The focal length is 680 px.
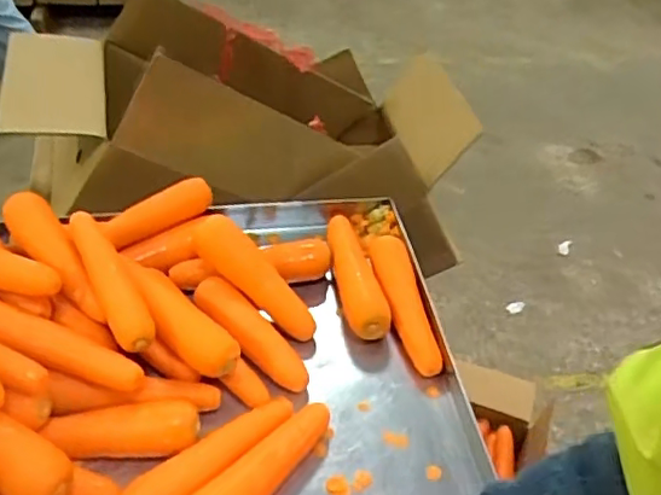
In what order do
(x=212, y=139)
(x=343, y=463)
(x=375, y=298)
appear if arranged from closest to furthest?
(x=343, y=463) < (x=375, y=298) < (x=212, y=139)

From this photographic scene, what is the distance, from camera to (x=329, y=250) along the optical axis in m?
0.761

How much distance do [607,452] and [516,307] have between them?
1.697 meters

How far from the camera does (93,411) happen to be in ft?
1.913

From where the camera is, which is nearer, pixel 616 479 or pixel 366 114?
pixel 616 479

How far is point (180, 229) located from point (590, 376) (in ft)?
5.026

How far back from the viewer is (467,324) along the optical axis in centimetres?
196.9

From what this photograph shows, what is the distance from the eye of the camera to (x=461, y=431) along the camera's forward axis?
623 mm

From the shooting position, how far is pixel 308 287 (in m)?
0.736

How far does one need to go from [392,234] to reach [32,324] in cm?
39.7

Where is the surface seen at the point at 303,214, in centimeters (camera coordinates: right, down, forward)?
(-3.2, -4.0, 81.2)

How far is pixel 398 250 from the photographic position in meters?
0.758

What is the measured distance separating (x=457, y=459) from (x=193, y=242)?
33.7cm

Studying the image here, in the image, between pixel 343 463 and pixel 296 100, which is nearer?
pixel 343 463

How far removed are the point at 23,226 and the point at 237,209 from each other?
0.230m

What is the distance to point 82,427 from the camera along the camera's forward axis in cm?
56.9

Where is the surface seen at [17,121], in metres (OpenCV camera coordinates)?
(-0.371, -0.150, 0.794)

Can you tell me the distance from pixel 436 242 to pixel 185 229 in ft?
1.619

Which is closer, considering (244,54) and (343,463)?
(343,463)

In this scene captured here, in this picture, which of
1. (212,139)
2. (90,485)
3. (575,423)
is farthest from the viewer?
(575,423)

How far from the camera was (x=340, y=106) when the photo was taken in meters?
1.155

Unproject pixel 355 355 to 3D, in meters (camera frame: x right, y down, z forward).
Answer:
(0.025, 0.109, 0.691)

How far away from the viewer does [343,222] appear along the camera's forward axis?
0.811 m
